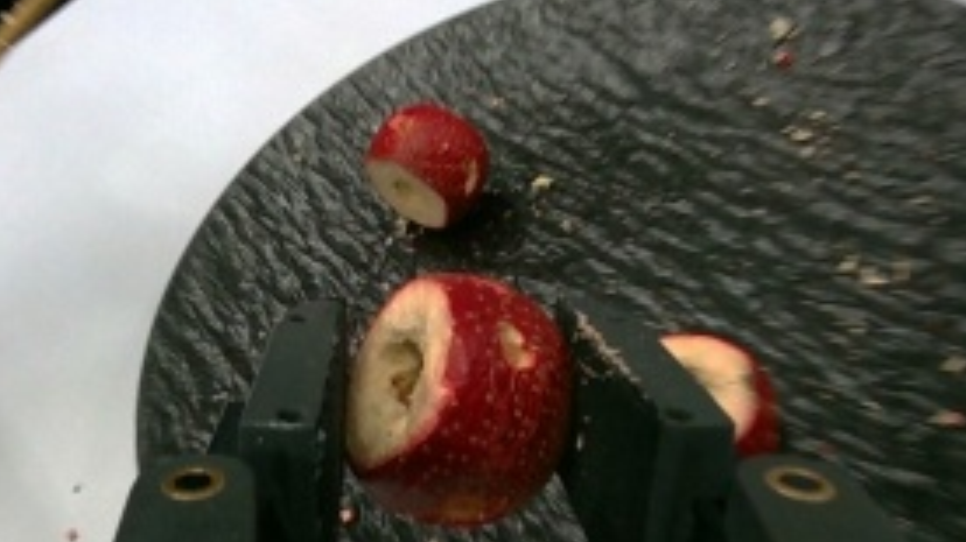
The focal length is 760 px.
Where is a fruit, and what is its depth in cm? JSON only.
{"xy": [460, 368], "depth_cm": 8.5}
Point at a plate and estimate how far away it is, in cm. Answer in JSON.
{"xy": [838, 166], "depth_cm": 16.2}
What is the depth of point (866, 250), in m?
0.148
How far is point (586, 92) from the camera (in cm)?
20.7
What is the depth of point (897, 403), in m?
0.128
